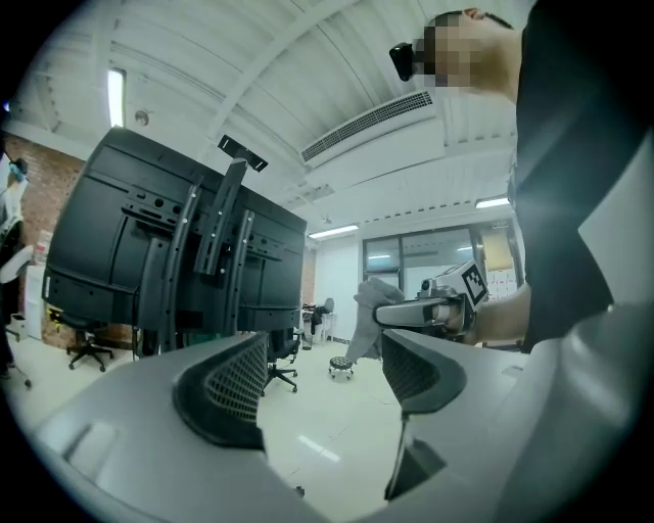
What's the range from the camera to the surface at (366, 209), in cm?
318.1

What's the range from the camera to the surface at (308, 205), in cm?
285.9

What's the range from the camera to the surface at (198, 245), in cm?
47.9

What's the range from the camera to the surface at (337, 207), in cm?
318.2

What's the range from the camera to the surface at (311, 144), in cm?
143.6

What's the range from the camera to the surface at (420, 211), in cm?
299.8

